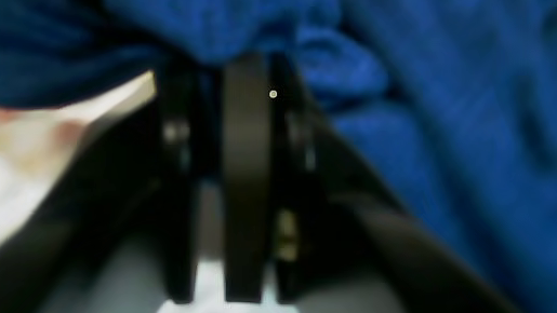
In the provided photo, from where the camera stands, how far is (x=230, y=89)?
9.9 cm

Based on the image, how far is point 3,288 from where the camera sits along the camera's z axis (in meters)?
0.06

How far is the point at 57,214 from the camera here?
0.08m

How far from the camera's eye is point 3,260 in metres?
0.07

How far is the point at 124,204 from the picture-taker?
0.08 metres

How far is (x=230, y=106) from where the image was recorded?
0.318ft

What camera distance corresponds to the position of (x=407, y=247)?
0.243 ft

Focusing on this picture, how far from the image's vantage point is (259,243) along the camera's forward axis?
0.10 m
